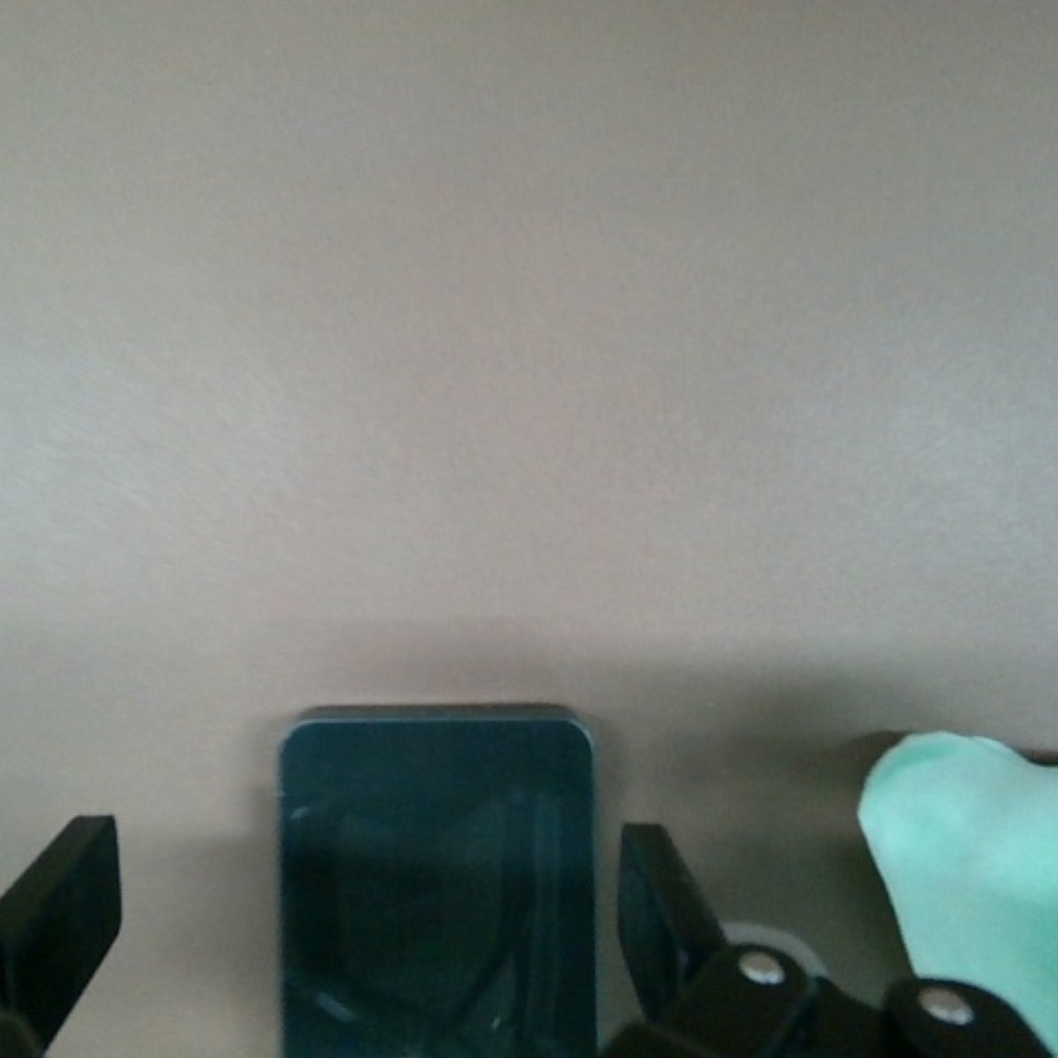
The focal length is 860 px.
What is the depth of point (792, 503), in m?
0.204
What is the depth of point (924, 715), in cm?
20.2
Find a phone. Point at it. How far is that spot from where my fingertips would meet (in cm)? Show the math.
Where the fingertips would meet: at (377, 843), depth ≈ 16.4 cm
Phone: at (435, 825), depth ≈ 19.6 cm
Ahead = object depth - fingertip depth = 19.6 - 16.4 = 3.2 cm
Right of the fingertips ≈ 1.1 cm
Down from the fingertips ≈ 0.8 cm
Straight-line distance = √(ahead² + right² + down²) = √(3.2² + 1.1² + 0.8²) = 3.5 cm
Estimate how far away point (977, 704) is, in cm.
20.2
